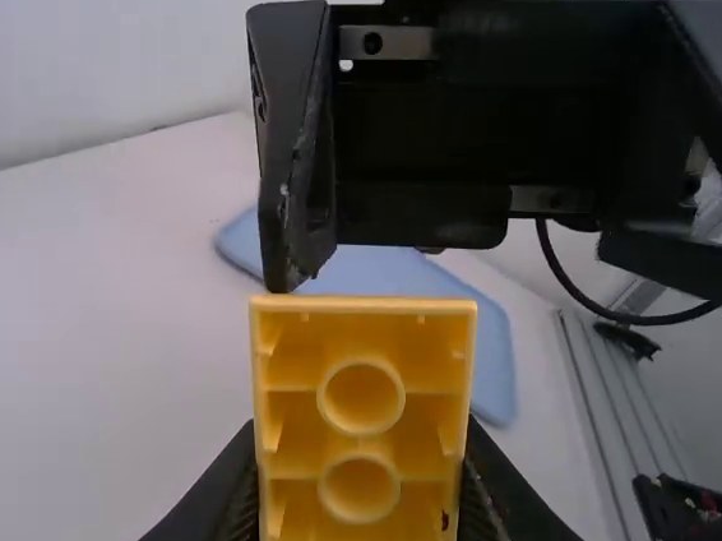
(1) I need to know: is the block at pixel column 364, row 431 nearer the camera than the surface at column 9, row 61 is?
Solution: Yep.
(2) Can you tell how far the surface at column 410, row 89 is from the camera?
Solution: 141 mm.
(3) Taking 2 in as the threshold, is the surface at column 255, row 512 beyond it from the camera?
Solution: Yep.
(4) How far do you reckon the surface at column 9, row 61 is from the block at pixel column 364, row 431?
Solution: 496 mm.
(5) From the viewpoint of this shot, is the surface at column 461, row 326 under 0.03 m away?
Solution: Nope.
